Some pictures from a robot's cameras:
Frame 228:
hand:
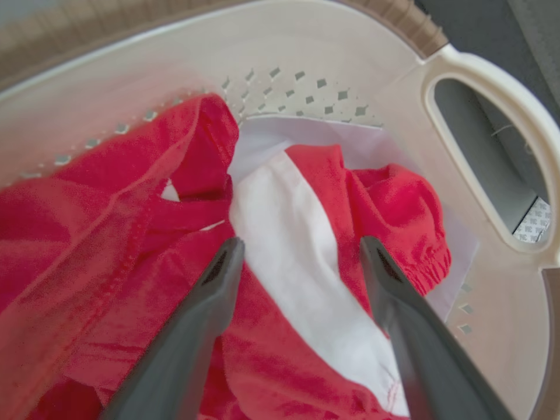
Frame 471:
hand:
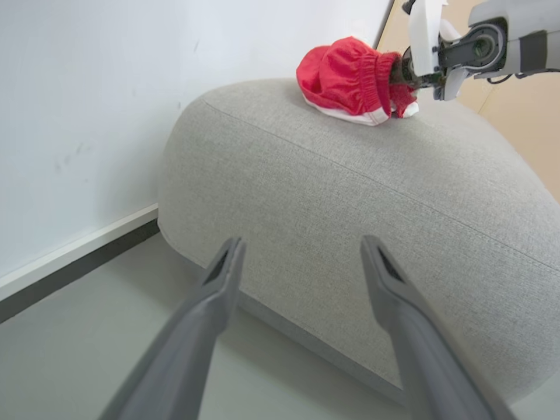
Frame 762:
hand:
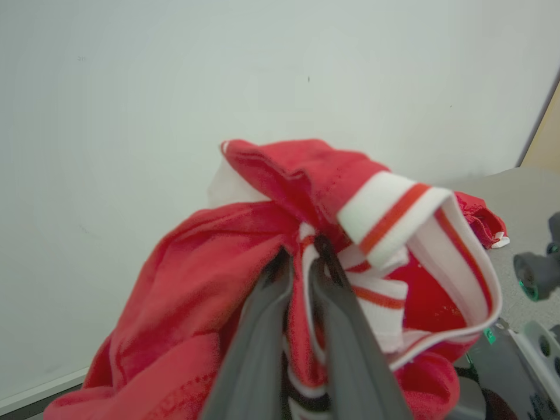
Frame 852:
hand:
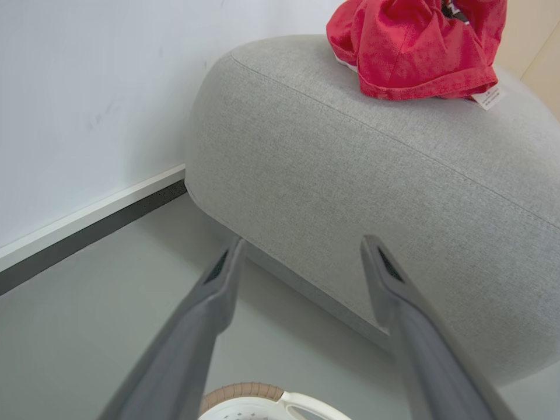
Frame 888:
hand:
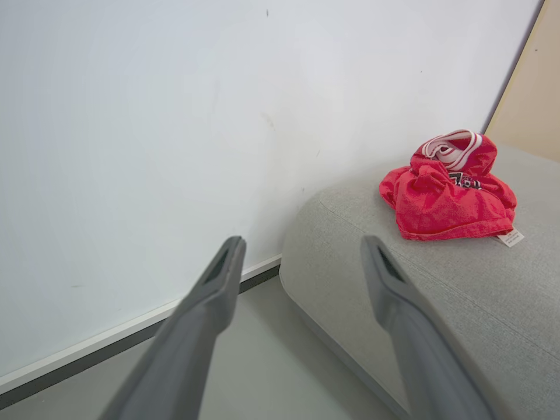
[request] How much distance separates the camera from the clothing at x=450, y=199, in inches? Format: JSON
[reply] {"answer_in": 15.2}
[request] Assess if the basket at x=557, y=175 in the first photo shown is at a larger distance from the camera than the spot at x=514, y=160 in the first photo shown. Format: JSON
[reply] {"answer": false}
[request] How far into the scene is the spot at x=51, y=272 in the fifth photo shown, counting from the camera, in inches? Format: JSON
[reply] {"answer_in": 16.5}
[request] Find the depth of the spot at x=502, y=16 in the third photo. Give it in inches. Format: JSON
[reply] {"answer_in": 30.9}
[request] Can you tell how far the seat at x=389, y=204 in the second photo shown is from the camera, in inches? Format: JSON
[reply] {"answer_in": 11.3}
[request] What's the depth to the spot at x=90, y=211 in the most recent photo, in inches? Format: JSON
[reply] {"answer_in": 16.4}
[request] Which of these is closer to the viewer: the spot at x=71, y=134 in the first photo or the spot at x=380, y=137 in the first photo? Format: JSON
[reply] {"answer": "spot at x=71, y=134 in the first photo"}
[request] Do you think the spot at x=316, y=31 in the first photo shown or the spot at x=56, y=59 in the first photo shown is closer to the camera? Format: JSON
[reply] {"answer": "spot at x=56, y=59 in the first photo shown"}
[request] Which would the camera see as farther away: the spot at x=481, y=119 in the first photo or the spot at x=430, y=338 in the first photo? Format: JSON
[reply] {"answer": "spot at x=481, y=119 in the first photo"}
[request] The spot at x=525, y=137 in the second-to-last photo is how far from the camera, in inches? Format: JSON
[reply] {"answer_in": 11.9}
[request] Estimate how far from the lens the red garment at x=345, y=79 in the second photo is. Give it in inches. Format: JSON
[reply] {"answer_in": 13.1}
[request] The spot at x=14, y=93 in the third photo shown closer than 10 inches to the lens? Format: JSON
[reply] {"answer": false}
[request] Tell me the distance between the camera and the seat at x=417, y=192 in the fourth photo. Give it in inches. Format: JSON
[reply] {"answer_in": 10.8}
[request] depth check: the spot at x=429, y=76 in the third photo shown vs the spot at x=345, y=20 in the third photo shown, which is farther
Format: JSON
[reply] {"answer": "spot at x=429, y=76 in the third photo shown"}
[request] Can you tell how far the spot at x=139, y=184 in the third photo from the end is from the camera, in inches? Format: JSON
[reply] {"answer_in": 18.4}
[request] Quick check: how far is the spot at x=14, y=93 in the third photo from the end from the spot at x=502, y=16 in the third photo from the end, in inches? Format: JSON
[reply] {"answer_in": 45.0}
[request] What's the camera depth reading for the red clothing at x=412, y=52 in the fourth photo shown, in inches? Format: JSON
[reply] {"answer_in": 10.9}
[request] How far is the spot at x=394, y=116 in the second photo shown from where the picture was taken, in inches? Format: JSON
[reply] {"answer_in": 15.1}
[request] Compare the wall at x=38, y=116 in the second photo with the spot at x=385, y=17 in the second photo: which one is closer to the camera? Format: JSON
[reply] {"answer": "wall at x=38, y=116 in the second photo"}
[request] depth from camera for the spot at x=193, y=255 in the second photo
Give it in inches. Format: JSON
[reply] {"answer_in": 16.3}
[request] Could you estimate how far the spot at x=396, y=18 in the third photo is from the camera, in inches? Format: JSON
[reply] {"answer_in": 23.6}
